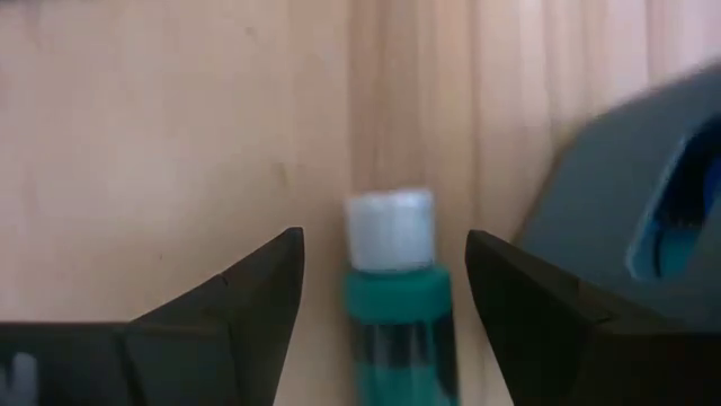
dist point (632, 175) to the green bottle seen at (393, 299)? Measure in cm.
7.9
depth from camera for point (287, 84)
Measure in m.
0.120
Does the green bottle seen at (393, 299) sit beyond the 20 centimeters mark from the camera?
No.
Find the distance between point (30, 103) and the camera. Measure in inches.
4.0
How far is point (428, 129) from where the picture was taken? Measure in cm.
13.5
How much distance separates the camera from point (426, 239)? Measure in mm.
108
